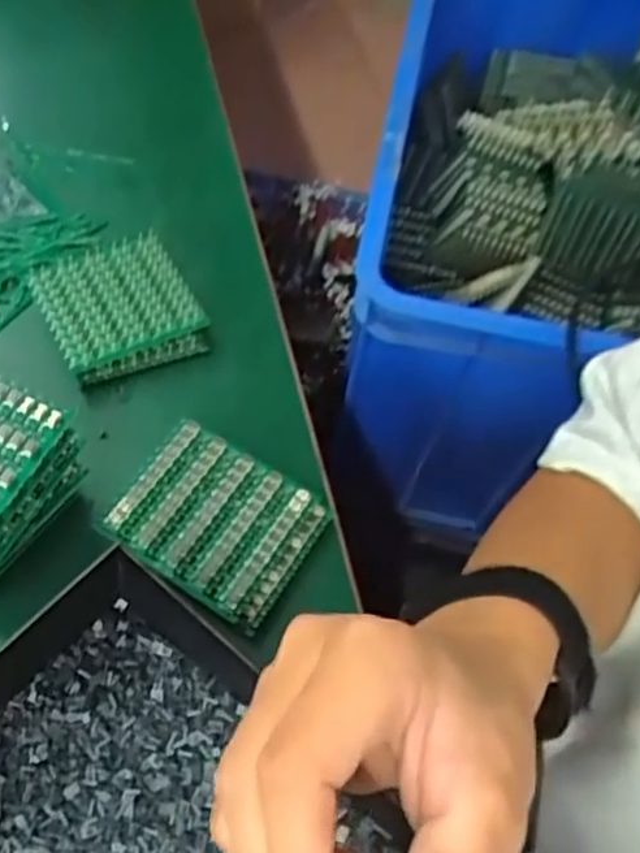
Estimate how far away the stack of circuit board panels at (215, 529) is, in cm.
42.2
